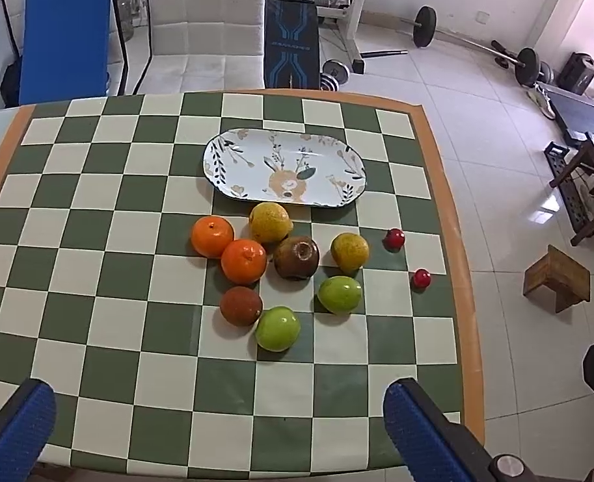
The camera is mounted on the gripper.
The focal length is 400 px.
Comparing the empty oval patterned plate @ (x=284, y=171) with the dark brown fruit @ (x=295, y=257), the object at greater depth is the empty oval patterned plate.
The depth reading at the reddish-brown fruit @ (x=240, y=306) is 51.8 centimetres.
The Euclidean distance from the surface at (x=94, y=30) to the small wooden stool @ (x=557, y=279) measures 190.6 centimetres.
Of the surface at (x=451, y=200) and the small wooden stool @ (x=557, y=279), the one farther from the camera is the small wooden stool @ (x=557, y=279).
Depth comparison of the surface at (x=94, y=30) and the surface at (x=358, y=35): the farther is the surface at (x=358, y=35).
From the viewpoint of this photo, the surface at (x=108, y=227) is 58.4 centimetres away.
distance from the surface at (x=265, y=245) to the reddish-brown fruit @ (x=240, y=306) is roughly 12.7 centimetres
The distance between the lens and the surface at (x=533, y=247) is 169.9 centimetres.
